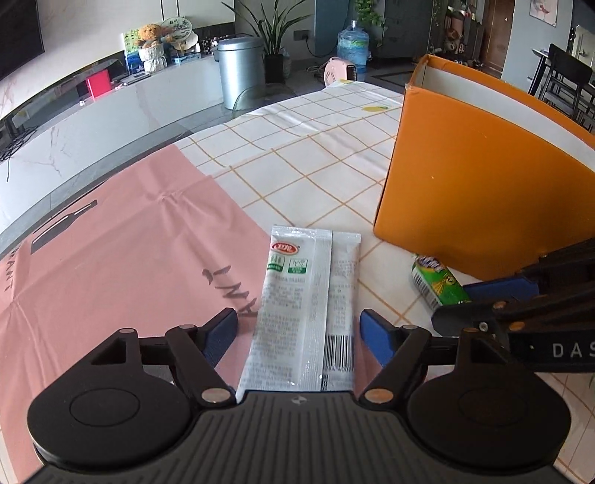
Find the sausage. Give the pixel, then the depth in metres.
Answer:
(438, 285), 0.157 metres

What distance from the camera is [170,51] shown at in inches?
45.66

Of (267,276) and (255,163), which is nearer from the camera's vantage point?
(267,276)

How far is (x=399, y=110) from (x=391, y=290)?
1.126ft

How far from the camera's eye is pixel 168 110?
4.106 feet

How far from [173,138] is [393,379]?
4.637 feet

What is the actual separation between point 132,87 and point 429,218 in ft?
4.85

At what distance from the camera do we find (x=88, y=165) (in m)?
1.07

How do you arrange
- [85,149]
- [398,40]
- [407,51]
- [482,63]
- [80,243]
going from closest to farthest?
[80,243] → [85,149] → [398,40] → [407,51] → [482,63]

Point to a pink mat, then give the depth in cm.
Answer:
(111,253), 19.2 cm

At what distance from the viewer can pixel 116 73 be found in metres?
1.10

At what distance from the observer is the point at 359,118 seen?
1.146 feet

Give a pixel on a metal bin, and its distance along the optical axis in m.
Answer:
(240, 70), 1.218 m

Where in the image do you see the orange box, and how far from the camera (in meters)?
(483, 193), 0.136 meters

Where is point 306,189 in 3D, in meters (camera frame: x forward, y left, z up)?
(0.242, -0.007, 0.053)

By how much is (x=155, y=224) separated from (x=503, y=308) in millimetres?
247

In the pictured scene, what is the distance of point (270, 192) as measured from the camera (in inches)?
9.42

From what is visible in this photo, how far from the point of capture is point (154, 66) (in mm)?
1112

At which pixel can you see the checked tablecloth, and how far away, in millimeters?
(316, 156), 278 millimeters

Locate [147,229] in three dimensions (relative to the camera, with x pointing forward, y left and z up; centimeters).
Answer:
(21.0, 12.8, 1.7)

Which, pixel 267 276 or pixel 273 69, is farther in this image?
pixel 273 69

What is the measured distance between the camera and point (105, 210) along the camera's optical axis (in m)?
0.23
